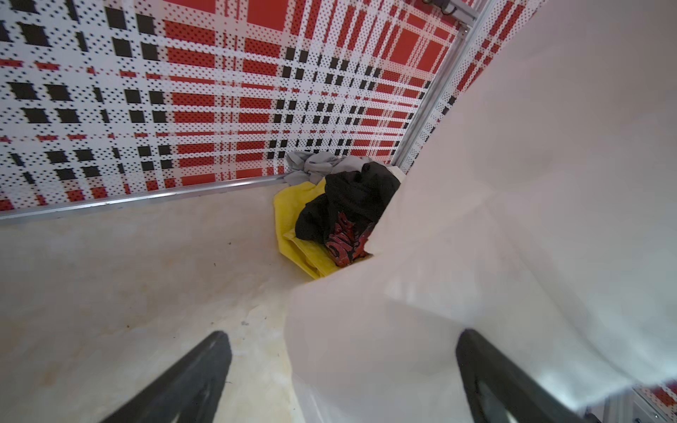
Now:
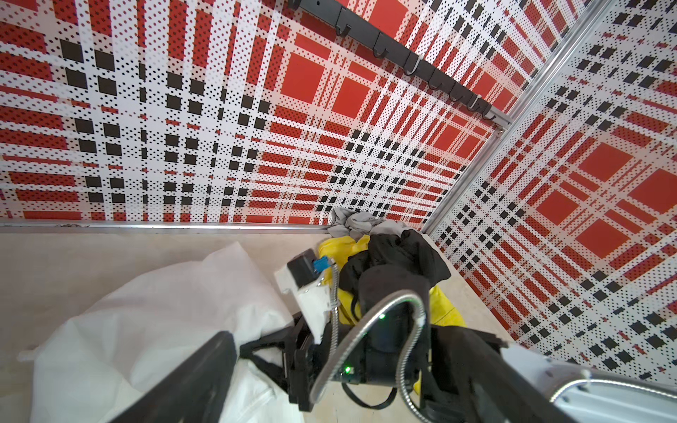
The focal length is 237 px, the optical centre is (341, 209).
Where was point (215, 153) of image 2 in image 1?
[102, 103]
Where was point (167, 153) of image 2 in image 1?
[28, 111]
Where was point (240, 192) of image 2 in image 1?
[161, 151]
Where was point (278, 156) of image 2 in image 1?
[194, 97]
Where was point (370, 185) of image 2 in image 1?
[325, 119]
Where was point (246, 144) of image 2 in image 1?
[142, 84]
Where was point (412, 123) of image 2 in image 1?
[359, 30]
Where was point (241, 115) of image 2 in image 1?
[116, 41]
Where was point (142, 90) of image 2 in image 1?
out of view
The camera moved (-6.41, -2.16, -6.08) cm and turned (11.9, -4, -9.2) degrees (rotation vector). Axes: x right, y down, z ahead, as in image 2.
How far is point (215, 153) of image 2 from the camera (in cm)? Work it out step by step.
Match in image 1: (102, 103)
Lens distortion: small, but non-square pixels can throw off triangulation
Depth by eye ≈ 48.1 cm
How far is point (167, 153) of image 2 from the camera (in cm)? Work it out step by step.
Match in image 1: (28, 111)
Lens distortion: small, but non-square pixels can throw off triangulation
Depth by eye ≈ 44.4 cm
